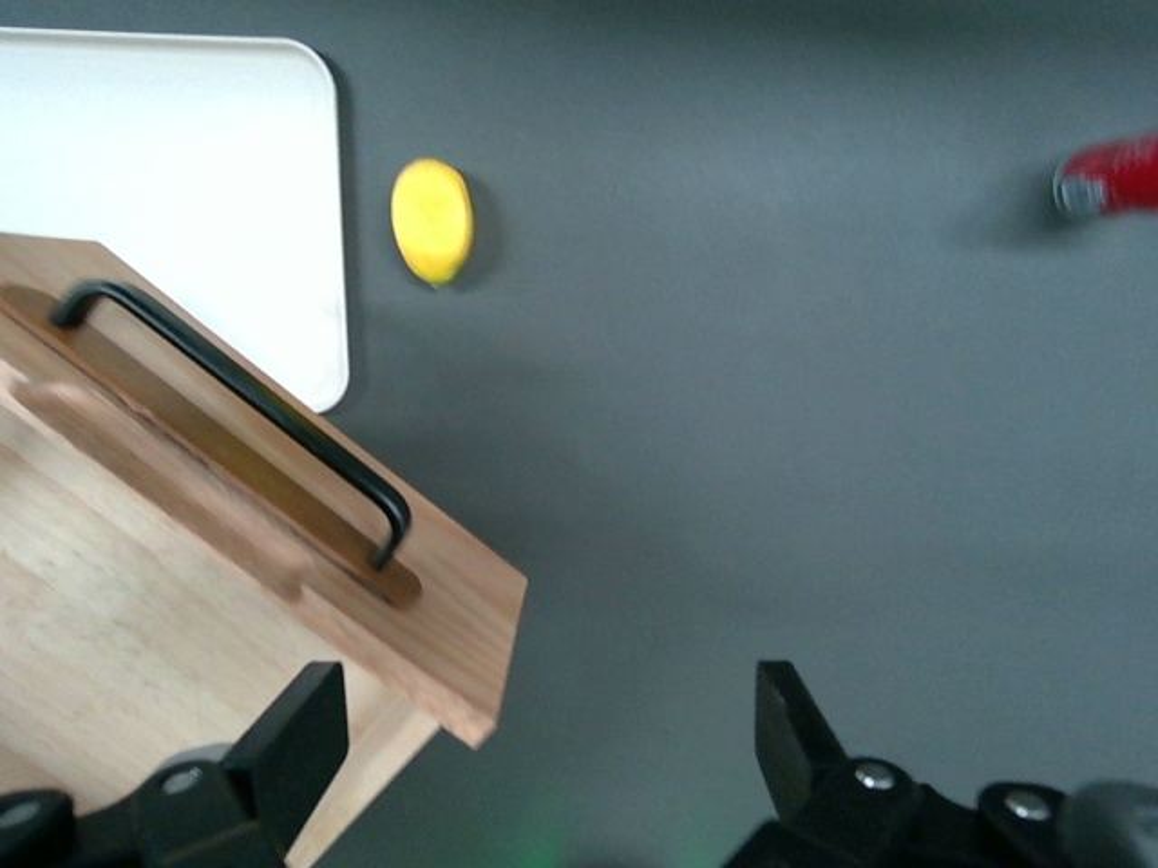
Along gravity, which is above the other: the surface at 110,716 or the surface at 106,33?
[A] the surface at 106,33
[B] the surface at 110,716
B
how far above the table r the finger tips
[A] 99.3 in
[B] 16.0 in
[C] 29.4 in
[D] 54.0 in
B
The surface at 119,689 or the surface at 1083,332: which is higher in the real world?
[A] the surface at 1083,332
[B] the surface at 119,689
B
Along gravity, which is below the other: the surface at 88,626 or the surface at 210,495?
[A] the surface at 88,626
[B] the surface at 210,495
A
